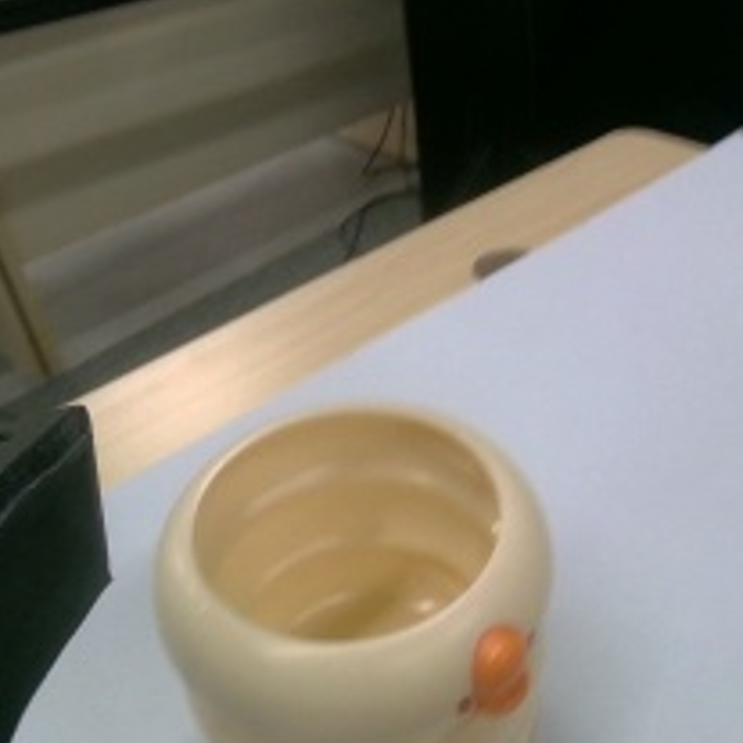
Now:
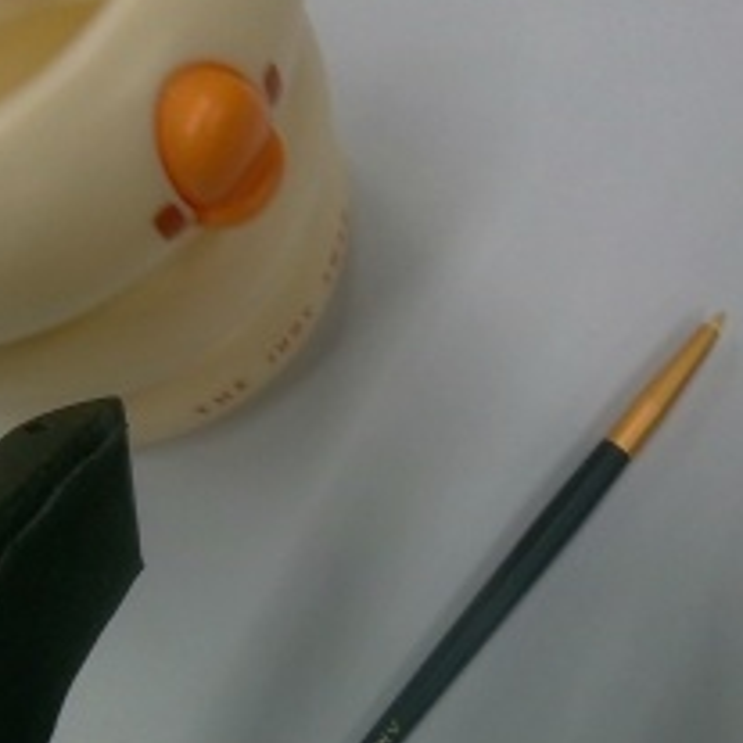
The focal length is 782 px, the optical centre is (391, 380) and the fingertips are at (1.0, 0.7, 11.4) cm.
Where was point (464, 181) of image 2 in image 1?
[628, 720]
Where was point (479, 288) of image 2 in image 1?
out of view
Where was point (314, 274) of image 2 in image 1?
out of view
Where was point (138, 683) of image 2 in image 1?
out of view
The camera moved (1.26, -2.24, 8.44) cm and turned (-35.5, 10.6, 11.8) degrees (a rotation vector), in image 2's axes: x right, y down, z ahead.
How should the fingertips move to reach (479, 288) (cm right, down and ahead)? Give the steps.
Same point in image 1: out of view, so can't triangulate
Estimated depth ≈ 18.1 cm
Right of the camera = (x - centre x) × depth / focal length = (479 - 391) × 18.1 / 782 = 2.0 cm
Down from the camera = (y - centre y) × depth / focal length = (288 - 380) × 18.1 / 782 = -2.1 cm
From the fingertips = (right, down, depth) - fingertips = (2.0, -2.1, 18.1) - (1.0, 0.7, 11.4) = (1.0, -2.8, 6.7) cm
Between the fingers? no
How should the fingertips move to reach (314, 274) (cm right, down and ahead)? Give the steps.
Same point in image 1: out of view, so can't triangulate
Estimated depth ≈ 15.7 cm
Right of the camera = (x - centre x) × depth / focal length = (314 - 391) × 15.7 / 782 = -1.5 cm
Down from the camera = (y - centre y) × depth / focal length = (274 - 380) × 15.7 / 782 = -2.1 cm
From the fingertips = (right, down, depth) - fingertips = (-1.5, -2.1, 15.7) - (1.0, 0.7, 11.4) = (-2.5, -2.8, 4.3) cm
Between the fingers? no
